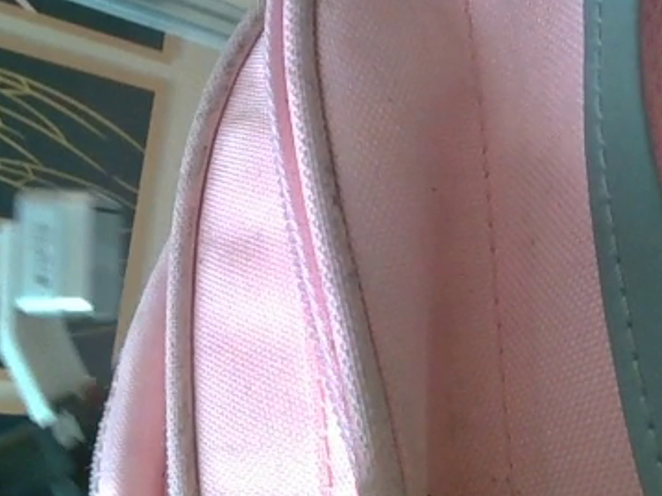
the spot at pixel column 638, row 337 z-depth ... 0.084 m.
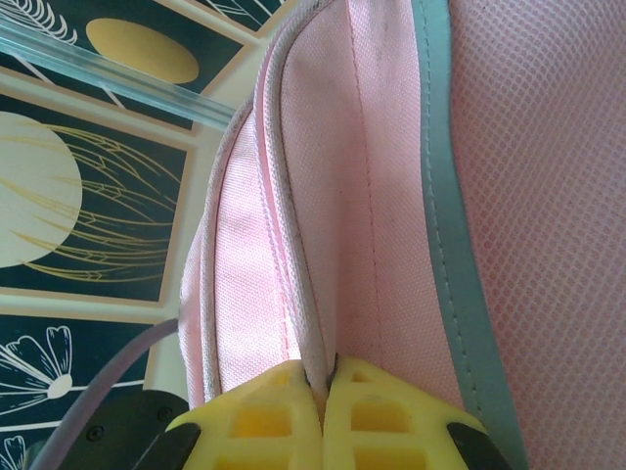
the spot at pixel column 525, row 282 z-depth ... 0.084 m.
